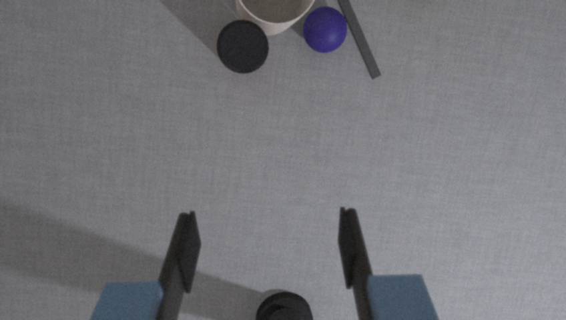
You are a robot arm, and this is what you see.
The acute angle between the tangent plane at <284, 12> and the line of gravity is 90°.
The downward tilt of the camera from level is 76°.
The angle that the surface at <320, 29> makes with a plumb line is 66°.
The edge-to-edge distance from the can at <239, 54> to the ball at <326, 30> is 0.06 metres.
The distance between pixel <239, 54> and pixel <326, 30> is 0.13 metres.
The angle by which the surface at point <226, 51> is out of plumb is 90°.
